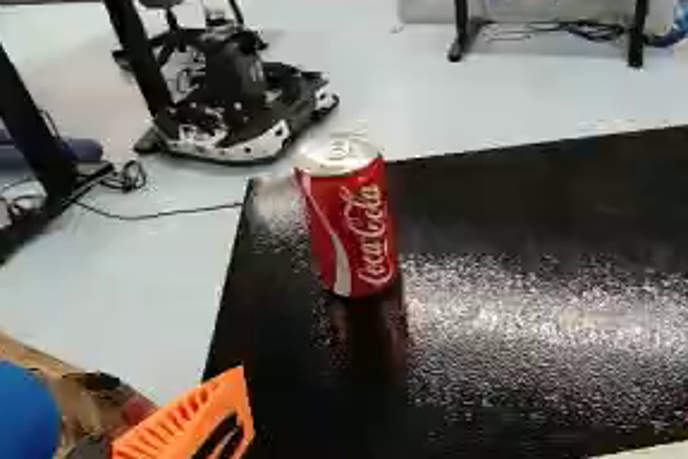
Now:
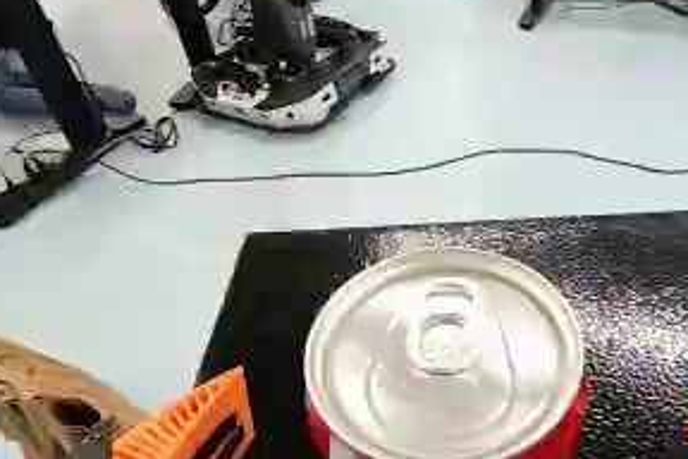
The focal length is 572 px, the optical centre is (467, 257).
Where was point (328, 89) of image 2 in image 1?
[280, 125]
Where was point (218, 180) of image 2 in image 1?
[188, 211]
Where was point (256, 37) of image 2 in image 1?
[211, 84]
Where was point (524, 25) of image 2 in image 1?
[453, 57]
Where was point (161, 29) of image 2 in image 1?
[120, 83]
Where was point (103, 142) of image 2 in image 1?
[76, 186]
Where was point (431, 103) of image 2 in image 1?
[373, 131]
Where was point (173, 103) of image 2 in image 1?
[137, 149]
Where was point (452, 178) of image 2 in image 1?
hidden
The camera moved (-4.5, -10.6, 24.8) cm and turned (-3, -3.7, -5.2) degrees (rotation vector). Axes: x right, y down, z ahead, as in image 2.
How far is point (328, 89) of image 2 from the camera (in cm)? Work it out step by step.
In image 1: (280, 125)
Lens distortion: small
With the camera's turn undone = (280, 125) rotated by (3, 3.7, 5.2) degrees = (332, 81)
Shift in y = 81 − 89 = -8 px, too small to triangulate
Estimated depth ≈ 191.0 cm
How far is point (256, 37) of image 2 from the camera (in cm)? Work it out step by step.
In image 1: (211, 84)
Lens distortion: small
With the camera's turn undone = (211, 84) rotated by (3, 3.7, 5.2) degrees = (268, 35)
Shift in x = 268 − 256 = 12 px
Pixels from centre = 268 − 467 = -199 px
Depth = (focal length × move right − pixels from centre × move ahead) ÷ shift = (572 × (-4.5) − (-199) × 24.8) ÷ 12 = (-2574 − (-4935.2)) ÷ 12 = 2361.2 ÷ 12 = 196.8 cm
